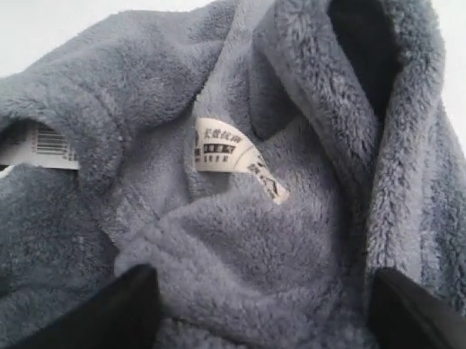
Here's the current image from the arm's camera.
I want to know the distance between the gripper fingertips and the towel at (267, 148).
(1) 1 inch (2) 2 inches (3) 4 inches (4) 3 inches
4
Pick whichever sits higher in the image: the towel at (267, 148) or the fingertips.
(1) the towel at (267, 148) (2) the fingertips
1
